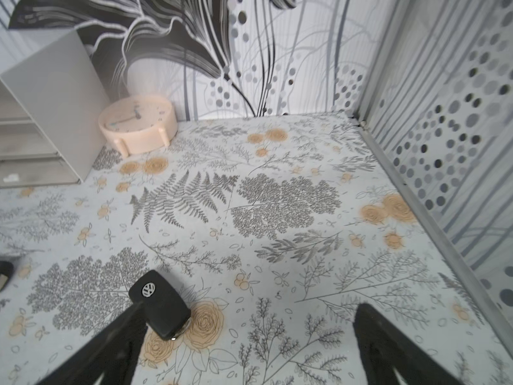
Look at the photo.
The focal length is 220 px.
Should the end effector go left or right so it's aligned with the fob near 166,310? left
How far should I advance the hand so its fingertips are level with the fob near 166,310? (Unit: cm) roughly 7.3 centimeters
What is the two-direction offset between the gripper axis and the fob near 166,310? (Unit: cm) left: 8.0 centimeters, then down: 9.6 centimeters
